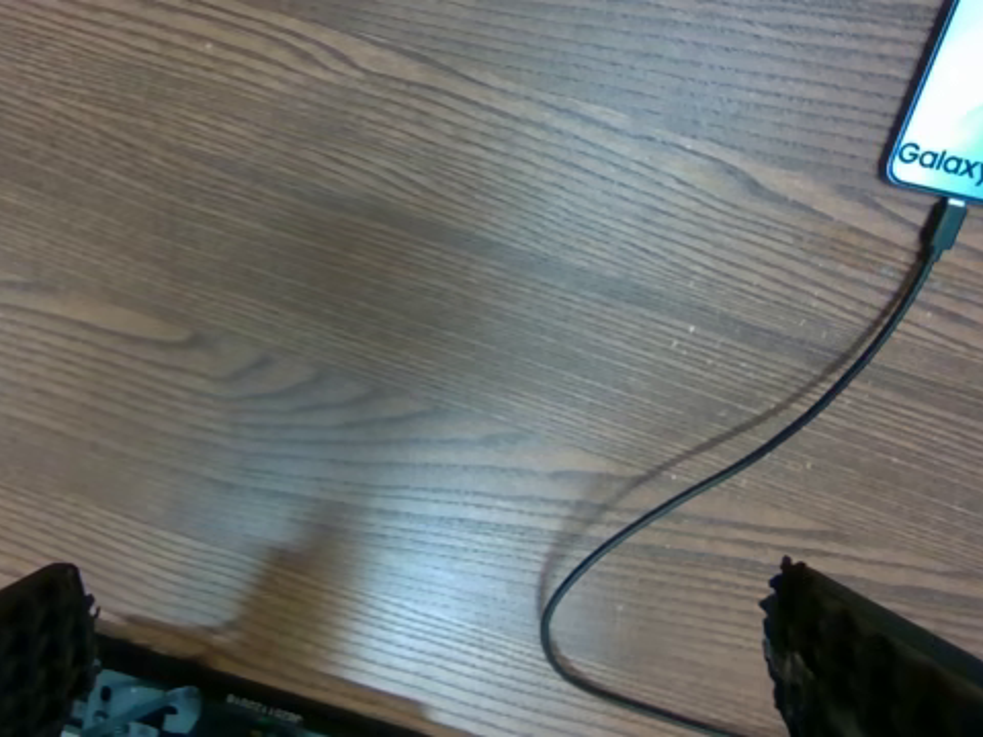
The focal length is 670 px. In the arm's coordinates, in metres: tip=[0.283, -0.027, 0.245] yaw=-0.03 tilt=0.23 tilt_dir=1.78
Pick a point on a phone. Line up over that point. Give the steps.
Phone: pixel (979, 136)
Spot straight below the gripper: (437, 320)
Offset right in the picture ≈ 0.242 m
Offset up in the picture ≈ 0.089 m
Picture right, in the arm's axes = (cos(yaw), sin(yaw)) = (cos(-0.03), sin(-0.03)) = (1.000, -0.030)
Picture up, in the arm's axes = (-sin(yaw), cos(yaw)) = (0.030, 1.000)
Move = offset right × picture right + offset up × picture up = 0.242 × (1.000, -0.030) + 0.089 × (0.030, 1.000) = (0.245, 0.082) m
Goal = tip + move = (0.283, -0.027) + (0.245, 0.082) = (0.528, 0.055) m
Length of the move = √(0.245² + 0.082²) = 0.258 m
Already lined up (within 0.02 m)? 0.258 ≥ 0.02, so no
